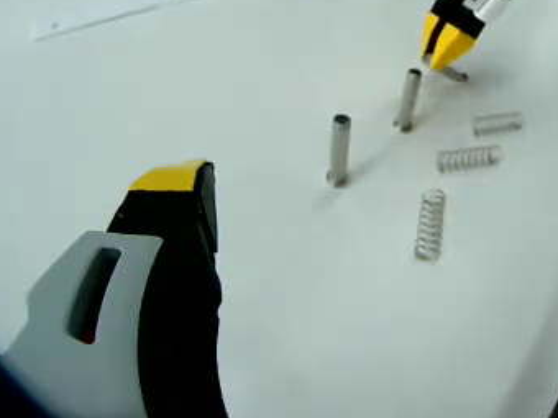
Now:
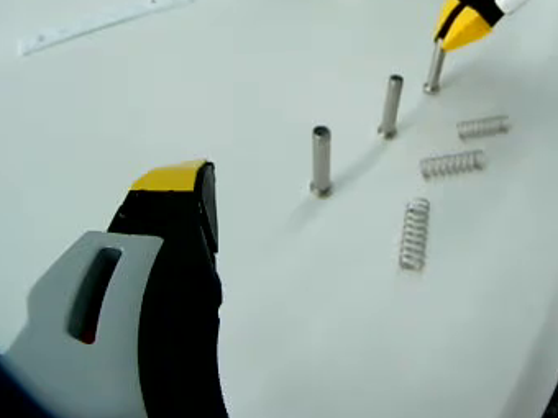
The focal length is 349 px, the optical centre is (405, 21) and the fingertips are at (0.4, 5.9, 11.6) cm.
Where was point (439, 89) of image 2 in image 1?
[454, 85]
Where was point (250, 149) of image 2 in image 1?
[261, 144]
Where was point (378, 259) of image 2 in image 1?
[393, 250]
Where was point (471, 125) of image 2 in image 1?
[486, 121]
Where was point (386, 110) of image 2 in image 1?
[403, 104]
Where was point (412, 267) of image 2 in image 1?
[427, 258]
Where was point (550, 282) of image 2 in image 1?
out of view
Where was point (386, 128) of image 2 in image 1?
[402, 122]
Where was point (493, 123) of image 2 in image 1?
[506, 120]
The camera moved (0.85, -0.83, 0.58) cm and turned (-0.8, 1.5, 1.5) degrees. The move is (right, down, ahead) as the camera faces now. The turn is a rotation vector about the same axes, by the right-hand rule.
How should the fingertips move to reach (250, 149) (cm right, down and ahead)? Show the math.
Same point in image 1: (261, 144)
Lens distortion: too large to triangulate
Depth by eye ~ 24.4 cm
Right of the camera ~ -12.4 cm
Down from the camera ~ 10.3 cm
Offset = (right, down, depth) - fingertips = (-12.4, 10.3, 24.4) - (0.4, 5.9, 11.6) = (-12.8, 4.4, 12.8) cm
Between the fingers? no
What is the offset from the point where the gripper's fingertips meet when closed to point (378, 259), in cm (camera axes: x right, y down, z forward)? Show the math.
Same point in image 1: (393, 250)
Lens distortion: too large to triangulate
Depth by eye ~ 18.1 cm
Right of the camera ~ -1.7 cm
Down from the camera ~ 15.0 cm
Offset = (right, down, depth) - fingertips = (-1.7, 15.0, 18.1) - (0.4, 5.9, 11.6) = (-2.1, 9.1, 6.5) cm
Between the fingers? no
